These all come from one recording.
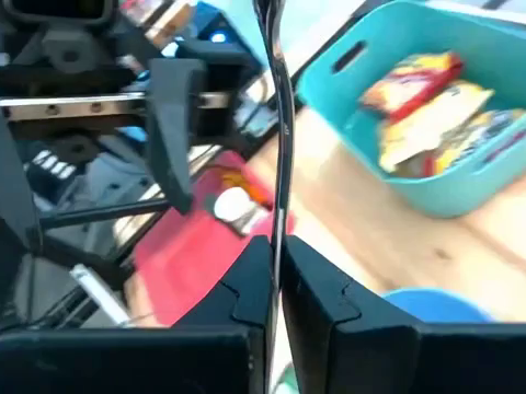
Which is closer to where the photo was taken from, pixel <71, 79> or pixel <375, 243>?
Pixel <71, 79>.
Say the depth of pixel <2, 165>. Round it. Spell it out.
Twelve centimetres.
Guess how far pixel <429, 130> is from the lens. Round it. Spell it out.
Forty centimetres.
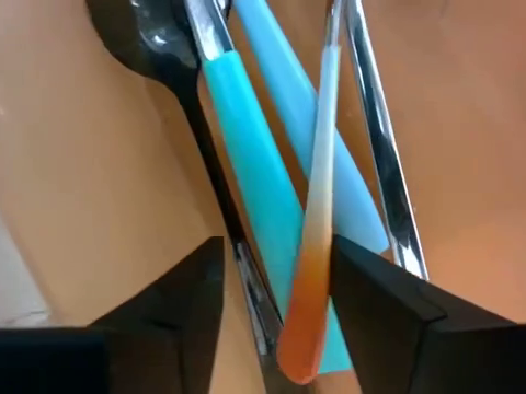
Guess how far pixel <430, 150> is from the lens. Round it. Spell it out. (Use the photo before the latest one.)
Forty centimetres.
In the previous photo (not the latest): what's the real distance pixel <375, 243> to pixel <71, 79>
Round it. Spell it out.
Thirty-nine centimetres.
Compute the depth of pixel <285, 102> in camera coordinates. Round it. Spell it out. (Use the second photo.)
Ten centimetres.
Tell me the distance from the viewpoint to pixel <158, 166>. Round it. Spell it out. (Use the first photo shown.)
Seventeen centimetres.
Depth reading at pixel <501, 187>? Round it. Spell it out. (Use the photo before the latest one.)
Thirty-nine centimetres.
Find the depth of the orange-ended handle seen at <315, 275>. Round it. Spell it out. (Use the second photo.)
Ten centimetres.
